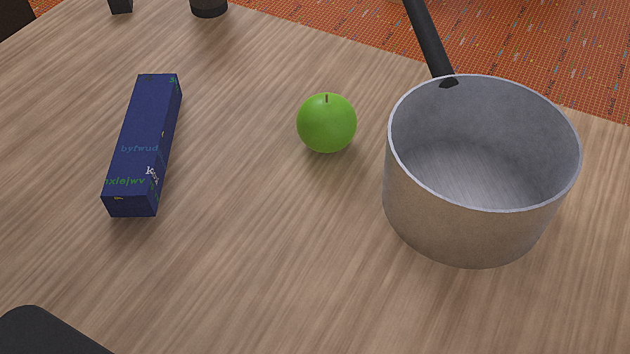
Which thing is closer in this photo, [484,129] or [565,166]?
[565,166]

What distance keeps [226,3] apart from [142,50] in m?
0.14

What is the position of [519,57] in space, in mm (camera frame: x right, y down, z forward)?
(764, -448, 1982)

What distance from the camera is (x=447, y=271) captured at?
19.46 inches

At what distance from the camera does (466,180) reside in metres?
0.56

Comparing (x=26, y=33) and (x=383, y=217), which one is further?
(x=26, y=33)

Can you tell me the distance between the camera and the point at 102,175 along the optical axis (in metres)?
0.57

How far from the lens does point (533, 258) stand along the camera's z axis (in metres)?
0.50

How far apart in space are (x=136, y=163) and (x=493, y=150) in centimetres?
38.1

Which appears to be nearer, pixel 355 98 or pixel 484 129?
pixel 484 129

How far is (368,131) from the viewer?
2.003ft

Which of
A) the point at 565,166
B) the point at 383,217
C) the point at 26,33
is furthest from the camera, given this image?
the point at 26,33

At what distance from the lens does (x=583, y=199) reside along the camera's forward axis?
0.54 meters

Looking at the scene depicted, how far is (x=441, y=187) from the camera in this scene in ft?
1.81

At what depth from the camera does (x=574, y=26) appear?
2.10 metres

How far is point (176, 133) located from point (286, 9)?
171.5cm

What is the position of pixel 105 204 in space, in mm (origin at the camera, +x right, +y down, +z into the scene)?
(-205, 27, 520)

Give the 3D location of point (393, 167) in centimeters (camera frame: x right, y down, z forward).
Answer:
(7.0, -0.8, 47.1)

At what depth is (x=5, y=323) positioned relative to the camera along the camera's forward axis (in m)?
0.46

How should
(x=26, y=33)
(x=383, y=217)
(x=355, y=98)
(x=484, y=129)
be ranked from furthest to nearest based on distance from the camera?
(x=26, y=33) → (x=355, y=98) → (x=484, y=129) → (x=383, y=217)

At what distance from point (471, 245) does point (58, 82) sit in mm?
540

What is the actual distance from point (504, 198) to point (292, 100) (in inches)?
10.64

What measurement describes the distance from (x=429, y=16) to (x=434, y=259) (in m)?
0.26
